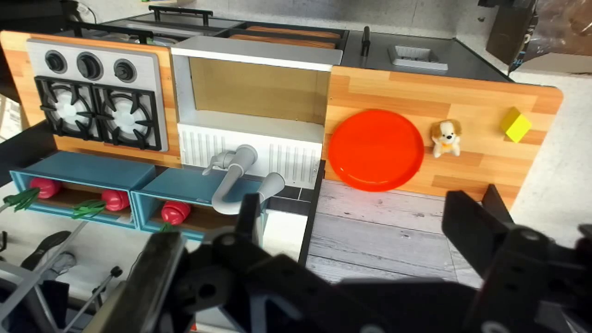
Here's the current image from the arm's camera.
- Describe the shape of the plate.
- The plate is round.
- How much is the distance from the point at (x=393, y=90) to the orange plate at (x=376, y=150)? A rough figure will do. Use a full sentence.
- The orange plate at (x=376, y=150) lies at a distance from the point at (x=393, y=90) of about 13 centimetres.
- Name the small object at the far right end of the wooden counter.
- a yellow block
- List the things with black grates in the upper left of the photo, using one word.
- Stove
- Estimate depth: the spot at pixel (x=339, y=35). A rough figure will do. Use a full sentence.
- Measured from the camera, the spot at pixel (x=339, y=35) is 101 centimetres away.
